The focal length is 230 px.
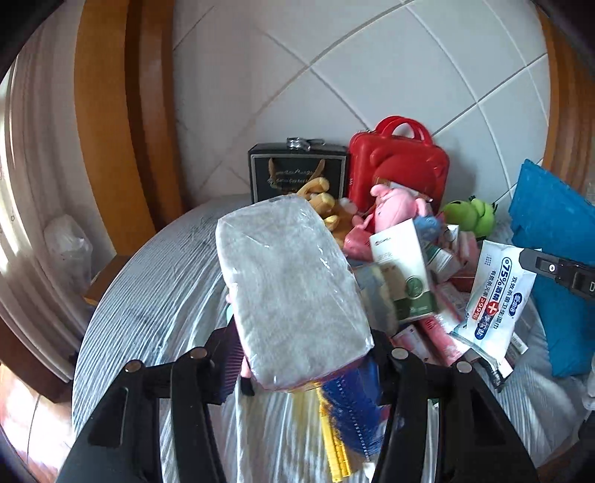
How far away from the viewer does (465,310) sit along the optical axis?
240mm

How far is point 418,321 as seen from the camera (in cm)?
28.3

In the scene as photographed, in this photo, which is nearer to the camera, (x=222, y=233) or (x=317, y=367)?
(x=317, y=367)

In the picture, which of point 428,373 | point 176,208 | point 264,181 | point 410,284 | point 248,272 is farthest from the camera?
point 176,208

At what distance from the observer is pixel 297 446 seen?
19.9 centimetres

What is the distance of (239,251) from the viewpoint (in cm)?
9.5

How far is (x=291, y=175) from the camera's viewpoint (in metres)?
0.60

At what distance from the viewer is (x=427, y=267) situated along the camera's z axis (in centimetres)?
26.2

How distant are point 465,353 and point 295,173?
56.1 centimetres

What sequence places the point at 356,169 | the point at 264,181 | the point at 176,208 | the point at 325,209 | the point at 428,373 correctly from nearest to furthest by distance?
the point at 428,373
the point at 325,209
the point at 356,169
the point at 264,181
the point at 176,208

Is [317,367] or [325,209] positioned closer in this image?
[317,367]

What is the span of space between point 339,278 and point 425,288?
8.46 inches

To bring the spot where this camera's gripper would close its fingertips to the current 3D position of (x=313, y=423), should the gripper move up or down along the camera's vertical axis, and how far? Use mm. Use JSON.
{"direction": "down", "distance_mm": 180}

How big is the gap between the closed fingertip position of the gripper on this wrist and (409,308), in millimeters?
178

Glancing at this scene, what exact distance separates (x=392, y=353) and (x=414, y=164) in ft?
1.87

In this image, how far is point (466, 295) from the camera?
0.972ft

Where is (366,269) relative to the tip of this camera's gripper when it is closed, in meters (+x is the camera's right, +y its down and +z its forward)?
(0.087, -0.012, 0.144)

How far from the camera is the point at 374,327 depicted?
249 millimetres

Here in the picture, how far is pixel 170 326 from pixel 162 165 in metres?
0.53

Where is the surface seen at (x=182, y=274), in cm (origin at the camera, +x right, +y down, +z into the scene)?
(-24.4, 4.9, 44.4)

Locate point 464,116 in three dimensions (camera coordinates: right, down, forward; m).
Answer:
(0.570, -0.457, 0.510)

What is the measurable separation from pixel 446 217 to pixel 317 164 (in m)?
0.37

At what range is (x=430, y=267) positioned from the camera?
0.918ft

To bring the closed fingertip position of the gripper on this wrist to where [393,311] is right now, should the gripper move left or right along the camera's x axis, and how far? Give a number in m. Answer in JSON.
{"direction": "right", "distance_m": 0.116}

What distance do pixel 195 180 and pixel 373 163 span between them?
1.964 ft

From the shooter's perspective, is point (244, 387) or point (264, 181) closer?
point (244, 387)

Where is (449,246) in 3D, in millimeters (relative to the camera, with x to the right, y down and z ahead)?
(290, -8, 362)
